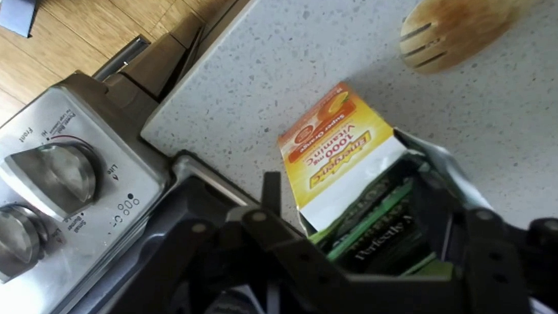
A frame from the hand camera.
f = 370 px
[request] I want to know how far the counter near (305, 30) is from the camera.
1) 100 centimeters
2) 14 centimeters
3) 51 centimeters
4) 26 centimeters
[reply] 4
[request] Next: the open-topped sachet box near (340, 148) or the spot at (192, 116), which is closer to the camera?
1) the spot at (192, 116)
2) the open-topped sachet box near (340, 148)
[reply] 2
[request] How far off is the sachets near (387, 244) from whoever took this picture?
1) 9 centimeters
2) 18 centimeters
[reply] 2
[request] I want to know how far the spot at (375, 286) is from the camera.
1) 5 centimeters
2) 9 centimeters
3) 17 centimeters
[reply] 2
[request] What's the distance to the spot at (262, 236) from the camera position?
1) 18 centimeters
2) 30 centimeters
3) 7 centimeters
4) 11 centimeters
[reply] 4
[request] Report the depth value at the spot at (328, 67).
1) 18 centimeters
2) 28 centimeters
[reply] 2
